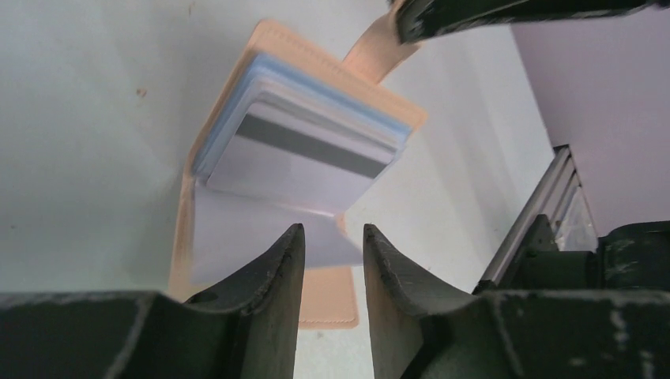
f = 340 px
Let me know the depth of the spot at pixel (47, 192). [mm] No need to be exact. Just the number. Answer: 132
Distance, the spot at pixel (532, 88) to the spot at pixel (620, 162) (mm)? No need to be exact. Just the number. Answer: 183
Which has more distance from the camera: the spot at pixel (405, 271) or the spot at pixel (532, 88)? Answer: spot at pixel (532, 88)
From where the camera sits, does the spot at pixel (47, 82) lie nearer than the spot at pixel (570, 205)? Write 1 for yes and 0 for no. Answer: 1
Tell me how far into the scene the spot at pixel (620, 162) sits, measured from the camera. [mm] No need to be exact. Just the number. Answer: 549
How far does the camera sit from the spot at pixel (562, 121) (mm)? No need to be exact. Just the number. Answer: 575
